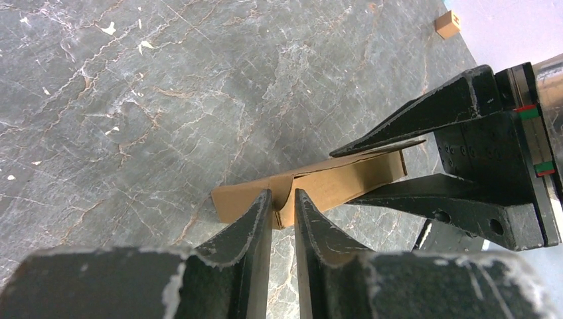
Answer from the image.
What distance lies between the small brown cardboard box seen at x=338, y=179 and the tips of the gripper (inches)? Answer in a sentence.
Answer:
Right now, the small brown cardboard box seen at x=338, y=179 is 2.2 in from the gripper tips.
